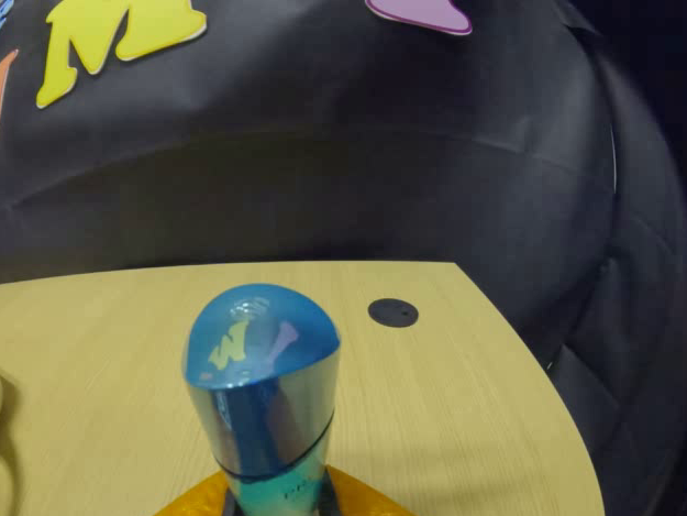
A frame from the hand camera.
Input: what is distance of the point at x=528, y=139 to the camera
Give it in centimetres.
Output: 52.9
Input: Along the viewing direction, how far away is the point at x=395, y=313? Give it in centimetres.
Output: 39.4
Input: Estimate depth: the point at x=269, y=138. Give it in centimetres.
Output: 50.3
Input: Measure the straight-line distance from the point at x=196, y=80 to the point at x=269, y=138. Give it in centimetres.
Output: 15.6
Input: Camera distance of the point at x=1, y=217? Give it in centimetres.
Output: 46.5
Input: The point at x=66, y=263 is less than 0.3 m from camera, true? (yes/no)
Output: no
